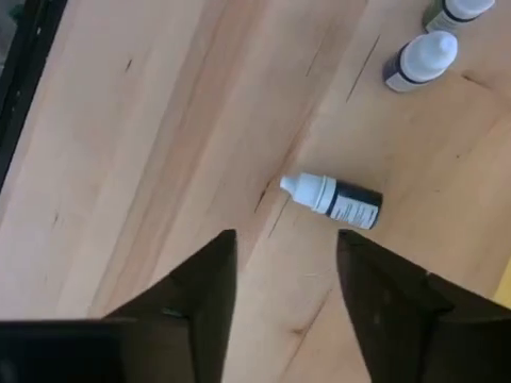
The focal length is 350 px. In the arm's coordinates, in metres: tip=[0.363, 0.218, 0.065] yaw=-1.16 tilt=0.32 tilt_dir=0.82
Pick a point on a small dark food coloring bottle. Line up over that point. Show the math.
Small dark food coloring bottle: at (335, 200)
Where the gripper would land: (299, 215)
Offset right in the image ~ 0.017 m
Offset up in the image ~ 0.009 m
Image right, in the arm's axes = (cos(yaw), sin(yaw)) = (cos(-1.16), sin(-1.16)) = (0.399, -0.917)
Image up, in the arm's axes = (-sin(yaw), cos(yaw)) = (0.917, 0.399)
Move = offset right * image right + offset up * image up = 0.017 * (0.399, -0.917) + 0.009 * (0.917, 0.399) = (0.015, -0.012) m
Target = tip + move = (0.363, 0.218) + (0.015, -0.012) = (0.378, 0.206) m
Distance to move = sqrt(0.015**2 + (-0.012)**2) = 0.019 m
Lined up before the move (within 0.02 m)? 0.019 < 0.02, so yes
